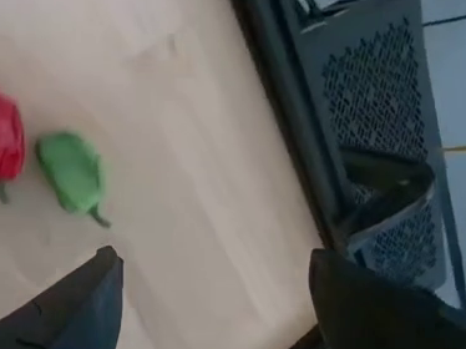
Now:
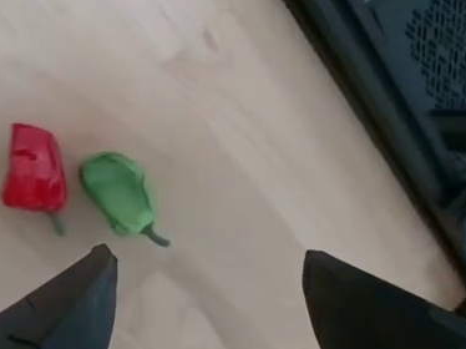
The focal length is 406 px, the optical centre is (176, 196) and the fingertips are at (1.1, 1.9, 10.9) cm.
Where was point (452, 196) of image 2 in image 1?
[345, 216]
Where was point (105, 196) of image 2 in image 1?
[59, 173]
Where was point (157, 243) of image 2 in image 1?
[99, 224]
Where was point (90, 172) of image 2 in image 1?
[48, 148]
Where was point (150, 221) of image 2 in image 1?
[96, 202]
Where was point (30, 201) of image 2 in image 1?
out of view
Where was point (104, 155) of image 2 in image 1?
[64, 134]
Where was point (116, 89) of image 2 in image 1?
[83, 73]
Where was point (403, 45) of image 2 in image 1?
[319, 82]
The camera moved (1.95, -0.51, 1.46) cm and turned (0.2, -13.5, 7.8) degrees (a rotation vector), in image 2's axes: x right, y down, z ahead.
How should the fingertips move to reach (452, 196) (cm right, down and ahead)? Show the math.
Same point in image 1: (345, 216)
Lens distortion: small, but the point shifts too little to triangulate reliably
Depth: about 20.1 cm
Right of the camera = (x - centre x) * depth / focal length = (452 - 176) * 20.1 / 406 = 13.7 cm
Down from the camera = (y - centre y) * depth / focal length = (196 - 196) * 20.1 / 406 = 0.0 cm
From the fingertips = (right, down, depth) - fingertips = (13.7, 0.0, 20.1) - (1.1, 1.9, 10.9) = (12.6, -1.9, 9.2) cm
If I closed now, would that point be between the fingertips? no
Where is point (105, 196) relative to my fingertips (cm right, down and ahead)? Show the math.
Same point in image 1: (59, 173)
Lens distortion: small
Without the rotation = (59, 173) rotated by (-0.2, 13.5, -7.8) degrees = (156, 184)
Disparity in x = 156 - 105 = 51 px
Pixels from centre = 156 - 176 = -20 px
Depth = (focal length * move right - pixels from centre * move ahead) / disparity = (406 * 1.95 - (-20) * 1.46) / 51 = (791.7 - (-29.2)) / 51 = 820.9 / 51 = 16.1 cm
Right of the camera = (x - centre x) * depth / focal length = (105 - 176) * 16.1 / 406 = -2.8 cm
Down from the camera = (y - centre y) * depth / focal length = (196 - 196) * 16.1 / 406 = 0.0 cm
From the fingertips = (right, down, depth) - fingertips = (-2.8, 0.0, 16.1) - (1.1, 1.9, 10.9) = (-3.9, -1.9, 5.2) cm
If I closed now, would that point be between the fingertips? no
